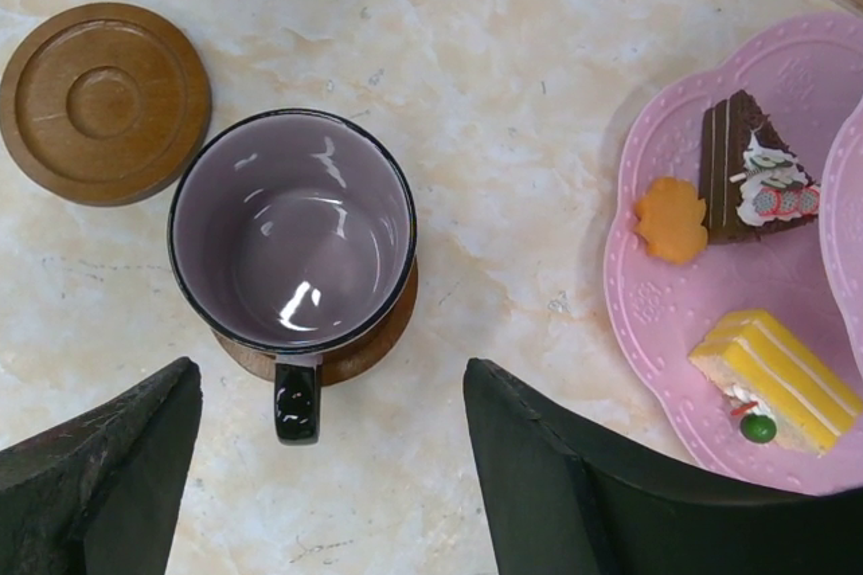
In this image, the yellow cake slice at [752, 359] sits on the gripper's right.
Along the tool axis, the round brown coaster at [102, 90] sits beyond the tool tip by 19.7 centimetres.
The brown cake slice at [756, 184] is positioned to the gripper's right.
The lateral shift required before the jaws line up with the round brown coaster at [102, 90] is 12.7 centimetres left.
